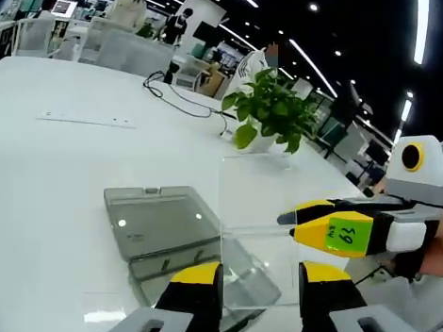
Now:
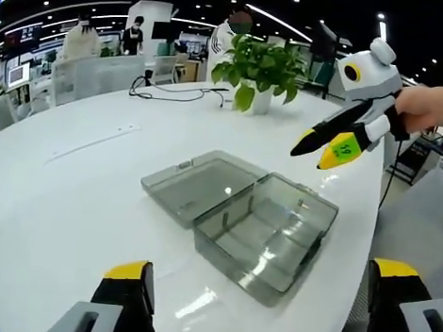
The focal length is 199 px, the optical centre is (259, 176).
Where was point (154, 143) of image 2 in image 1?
[137, 150]
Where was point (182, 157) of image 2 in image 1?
[156, 177]
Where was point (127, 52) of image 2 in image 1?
[164, 39]
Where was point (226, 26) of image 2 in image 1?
[261, 55]
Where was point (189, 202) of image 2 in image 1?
[138, 234]
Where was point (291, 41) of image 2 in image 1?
[318, 90]
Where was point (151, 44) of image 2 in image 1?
[189, 41]
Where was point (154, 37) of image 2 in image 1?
[195, 35]
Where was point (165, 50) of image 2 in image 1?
[200, 52]
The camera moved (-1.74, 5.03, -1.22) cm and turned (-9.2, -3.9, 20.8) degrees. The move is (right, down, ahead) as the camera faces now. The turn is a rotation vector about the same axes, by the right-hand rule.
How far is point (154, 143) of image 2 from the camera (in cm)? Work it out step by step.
In image 1: (137, 150)
Lens distortion: too large to triangulate
Depth ≈ 39.4 cm
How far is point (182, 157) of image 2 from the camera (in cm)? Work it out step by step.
In image 1: (156, 177)
Lens distortion: too large to triangulate
Depth ≈ 37.3 cm
